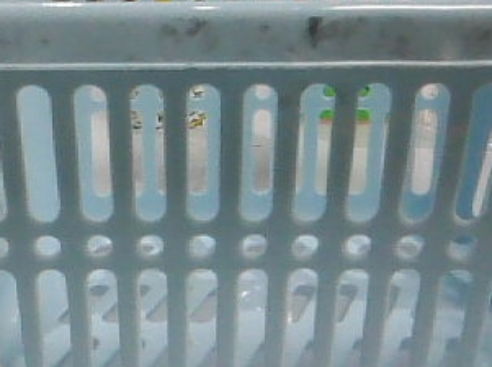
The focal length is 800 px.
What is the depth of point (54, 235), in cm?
29.2
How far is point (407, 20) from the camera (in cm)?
23.8
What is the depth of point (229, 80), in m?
0.27
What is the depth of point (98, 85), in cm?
26.6
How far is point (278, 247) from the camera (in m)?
0.29
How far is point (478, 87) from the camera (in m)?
0.27
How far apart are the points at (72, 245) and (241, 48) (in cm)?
10.2
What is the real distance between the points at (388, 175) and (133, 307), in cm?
10.8
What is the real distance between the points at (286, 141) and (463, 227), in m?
0.07
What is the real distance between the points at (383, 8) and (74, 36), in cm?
9.2
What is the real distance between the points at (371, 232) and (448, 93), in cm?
5.7
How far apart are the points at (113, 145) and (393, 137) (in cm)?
9.6
